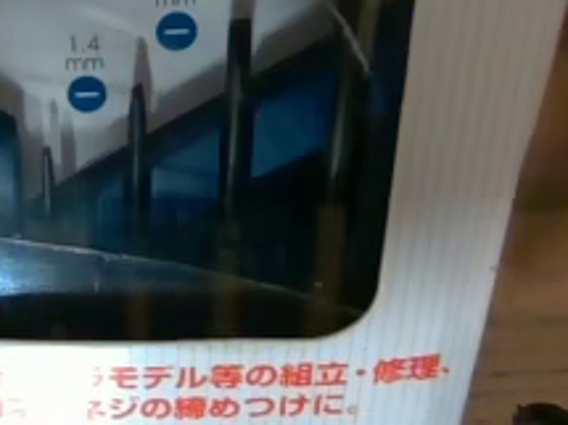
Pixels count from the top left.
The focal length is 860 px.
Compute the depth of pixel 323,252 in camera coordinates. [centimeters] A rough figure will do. 9 cm
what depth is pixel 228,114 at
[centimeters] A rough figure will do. 9 cm
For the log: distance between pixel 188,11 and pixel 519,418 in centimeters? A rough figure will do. 6 cm
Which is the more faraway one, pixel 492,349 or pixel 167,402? pixel 492,349
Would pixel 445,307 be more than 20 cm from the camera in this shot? no
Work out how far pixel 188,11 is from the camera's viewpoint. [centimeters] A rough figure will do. 9 cm
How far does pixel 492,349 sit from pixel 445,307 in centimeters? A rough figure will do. 4 cm
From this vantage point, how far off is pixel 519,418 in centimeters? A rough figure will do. 10 cm
